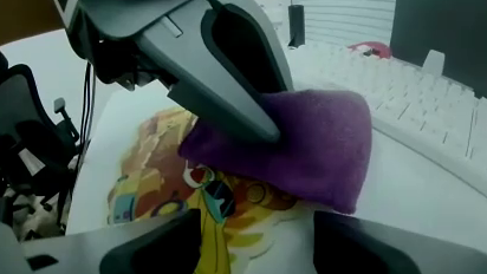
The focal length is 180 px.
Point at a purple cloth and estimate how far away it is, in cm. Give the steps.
Position in the image: (320, 156)
Opposite edges: (266, 181), (296, 92)
Apparent size = √((296 - 266)² + (181 - 92)²) = 94 px
Real size ≈ 6.5 cm
Distance = focal length × real size / apparent size = 180 × 6.5 / 94 = 12.4 cm
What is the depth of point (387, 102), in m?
0.16
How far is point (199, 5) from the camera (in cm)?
10.3
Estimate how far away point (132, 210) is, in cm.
11.9
